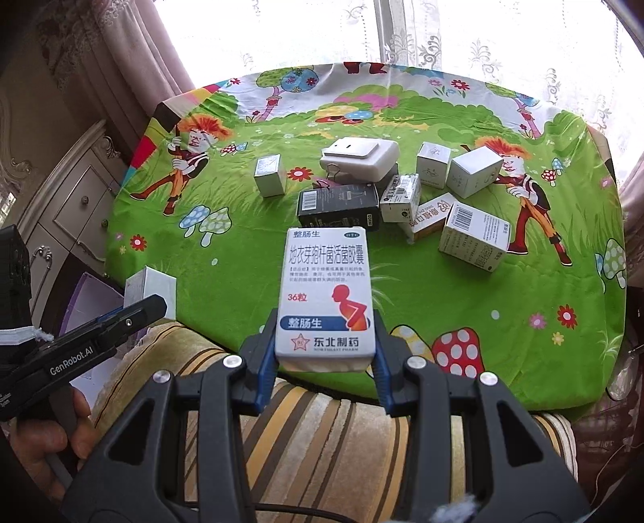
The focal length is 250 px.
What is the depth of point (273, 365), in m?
0.087
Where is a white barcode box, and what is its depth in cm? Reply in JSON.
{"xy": [475, 237], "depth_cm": 20.0}
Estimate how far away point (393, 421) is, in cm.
14.6
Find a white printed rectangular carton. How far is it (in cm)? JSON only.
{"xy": [325, 331], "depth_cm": 9.4}
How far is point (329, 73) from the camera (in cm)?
49.5
